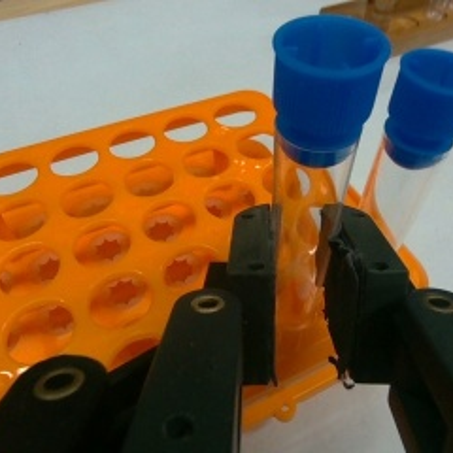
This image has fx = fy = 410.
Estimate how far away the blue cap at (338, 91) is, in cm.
5.2
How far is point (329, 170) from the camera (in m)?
0.062
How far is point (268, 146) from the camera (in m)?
0.171
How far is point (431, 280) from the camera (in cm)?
18.3
